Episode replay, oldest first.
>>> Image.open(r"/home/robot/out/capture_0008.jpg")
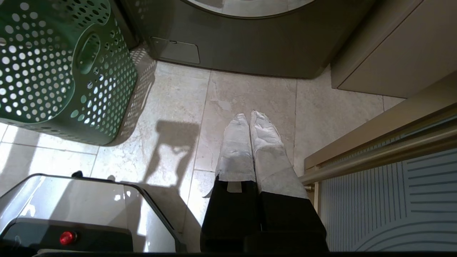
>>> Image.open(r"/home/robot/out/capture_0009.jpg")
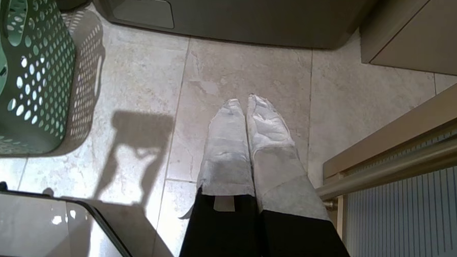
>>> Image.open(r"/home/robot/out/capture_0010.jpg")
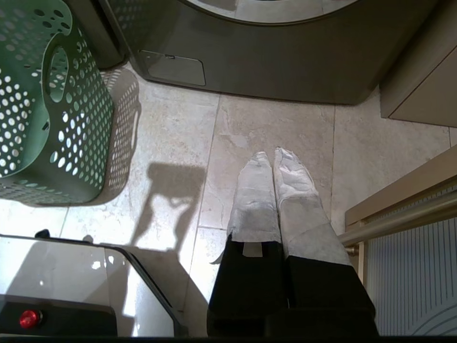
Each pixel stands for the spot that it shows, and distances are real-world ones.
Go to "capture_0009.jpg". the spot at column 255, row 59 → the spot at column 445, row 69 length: 0.488 m
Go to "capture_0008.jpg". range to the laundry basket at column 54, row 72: 0.746 m
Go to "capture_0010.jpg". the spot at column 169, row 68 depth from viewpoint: 0.805 m
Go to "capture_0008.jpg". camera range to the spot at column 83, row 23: 0.670 m
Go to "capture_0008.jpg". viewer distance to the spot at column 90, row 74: 0.542 m
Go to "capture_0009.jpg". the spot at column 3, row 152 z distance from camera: 0.710 m
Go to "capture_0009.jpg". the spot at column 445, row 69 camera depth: 0.844 m
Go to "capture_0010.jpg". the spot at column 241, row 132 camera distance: 0.843 m
